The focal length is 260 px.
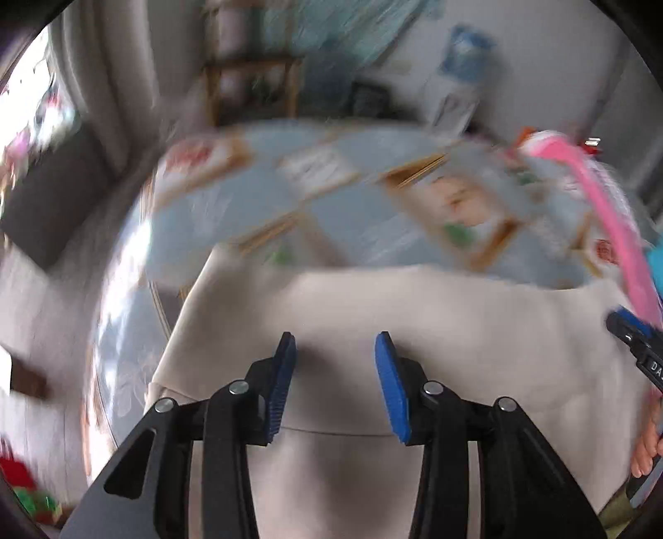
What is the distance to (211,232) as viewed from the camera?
6.85 inches

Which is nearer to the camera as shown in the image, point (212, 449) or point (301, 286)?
point (212, 449)

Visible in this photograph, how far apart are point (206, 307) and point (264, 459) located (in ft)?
0.27

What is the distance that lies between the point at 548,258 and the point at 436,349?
0.692ft

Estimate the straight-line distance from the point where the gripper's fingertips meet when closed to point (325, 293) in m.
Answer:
0.03

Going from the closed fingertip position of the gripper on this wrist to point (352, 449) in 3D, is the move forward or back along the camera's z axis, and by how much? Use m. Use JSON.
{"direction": "back", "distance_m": 0.034}

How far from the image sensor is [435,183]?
0.23 m

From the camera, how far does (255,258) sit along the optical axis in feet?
0.55

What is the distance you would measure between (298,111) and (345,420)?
58.07 inches

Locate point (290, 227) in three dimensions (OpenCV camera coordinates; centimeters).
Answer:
(-3.0, -3.8, 18.3)

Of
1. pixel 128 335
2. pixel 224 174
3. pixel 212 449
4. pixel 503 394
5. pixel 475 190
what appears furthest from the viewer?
pixel 475 190

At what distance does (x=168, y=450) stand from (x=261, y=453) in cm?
5.7

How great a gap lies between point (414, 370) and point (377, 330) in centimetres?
4.0

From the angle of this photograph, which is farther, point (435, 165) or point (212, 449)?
point (435, 165)

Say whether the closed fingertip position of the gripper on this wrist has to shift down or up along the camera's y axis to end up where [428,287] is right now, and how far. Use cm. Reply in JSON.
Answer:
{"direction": "up", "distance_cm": 3.0}

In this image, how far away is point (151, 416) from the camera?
0.06 metres

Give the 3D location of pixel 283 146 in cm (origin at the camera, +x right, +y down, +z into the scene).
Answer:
(-5.0, -13.8, 23.6)

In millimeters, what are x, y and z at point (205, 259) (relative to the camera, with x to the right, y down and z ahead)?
(-88, -13, 162)

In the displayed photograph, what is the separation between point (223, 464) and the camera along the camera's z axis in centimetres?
4.5

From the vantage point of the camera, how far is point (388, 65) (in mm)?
1114

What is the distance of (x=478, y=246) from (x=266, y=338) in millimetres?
187

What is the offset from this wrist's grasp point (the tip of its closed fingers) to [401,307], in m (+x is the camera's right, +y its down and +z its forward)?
(0.037, -0.020, 0.000)

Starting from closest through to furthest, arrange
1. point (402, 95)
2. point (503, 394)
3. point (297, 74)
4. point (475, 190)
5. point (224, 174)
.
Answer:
point (503, 394)
point (224, 174)
point (475, 190)
point (297, 74)
point (402, 95)

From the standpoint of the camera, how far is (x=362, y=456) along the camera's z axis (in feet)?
0.31

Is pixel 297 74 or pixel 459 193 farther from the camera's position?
pixel 297 74

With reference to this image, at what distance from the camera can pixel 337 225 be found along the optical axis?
0.19 metres

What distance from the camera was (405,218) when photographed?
20.0 centimetres
